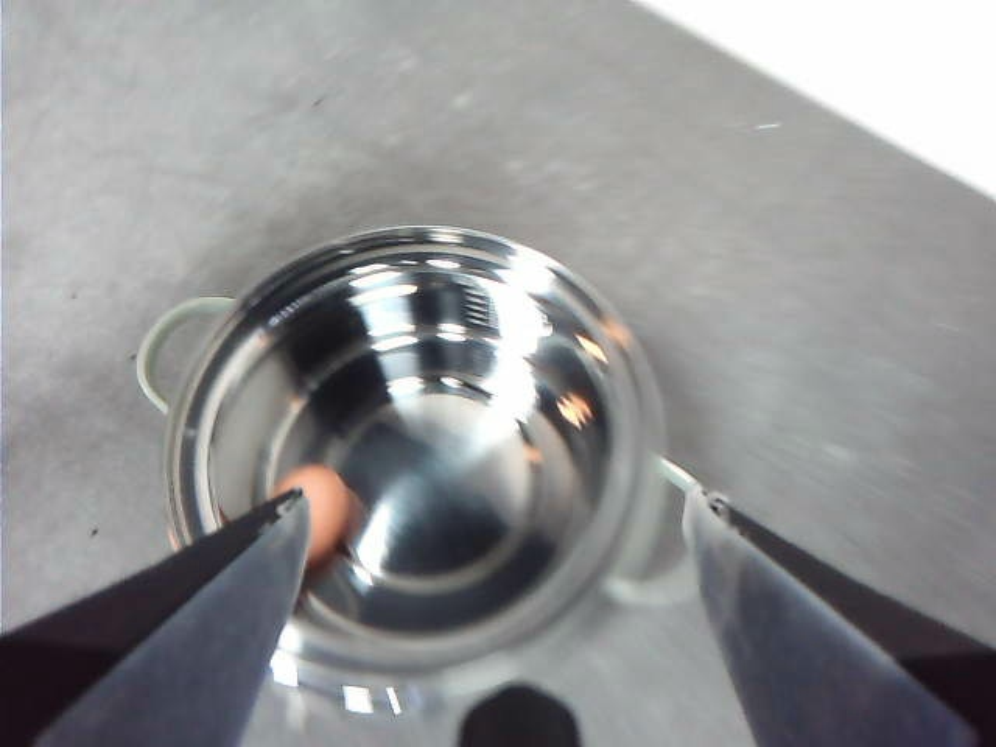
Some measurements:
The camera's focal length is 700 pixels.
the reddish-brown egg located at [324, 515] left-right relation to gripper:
Left.
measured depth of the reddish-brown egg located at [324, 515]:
382 mm.
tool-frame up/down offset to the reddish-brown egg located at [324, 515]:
139 mm down.
